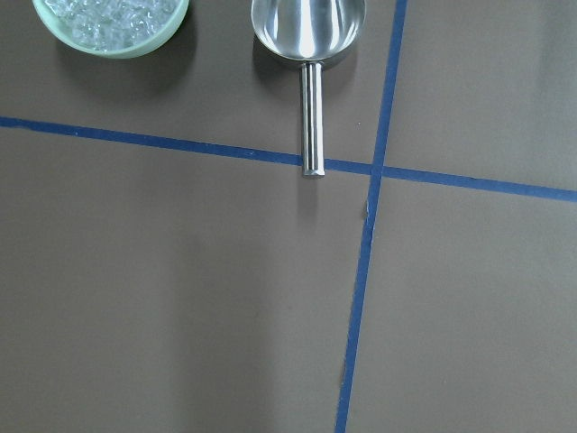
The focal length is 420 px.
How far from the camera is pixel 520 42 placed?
37.9cm

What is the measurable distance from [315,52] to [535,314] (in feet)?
1.01

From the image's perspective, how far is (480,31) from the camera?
0.38 metres

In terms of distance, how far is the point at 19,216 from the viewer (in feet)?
1.31

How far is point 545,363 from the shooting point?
378 millimetres

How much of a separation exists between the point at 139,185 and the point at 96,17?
0.15 meters

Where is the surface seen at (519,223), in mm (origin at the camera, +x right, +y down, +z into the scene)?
(209, 7, 379)

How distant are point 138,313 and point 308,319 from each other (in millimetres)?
161

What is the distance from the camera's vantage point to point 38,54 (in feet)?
1.31

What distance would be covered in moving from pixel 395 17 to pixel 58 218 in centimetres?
36.9

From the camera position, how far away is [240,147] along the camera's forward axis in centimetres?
39.0

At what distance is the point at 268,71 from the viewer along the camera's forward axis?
38.9 cm

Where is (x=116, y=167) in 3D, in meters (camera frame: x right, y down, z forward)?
(-0.164, -0.045, 0.395)

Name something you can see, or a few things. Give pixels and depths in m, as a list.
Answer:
- steel scoop [308, 36]: 0.362 m

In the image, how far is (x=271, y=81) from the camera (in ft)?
1.27
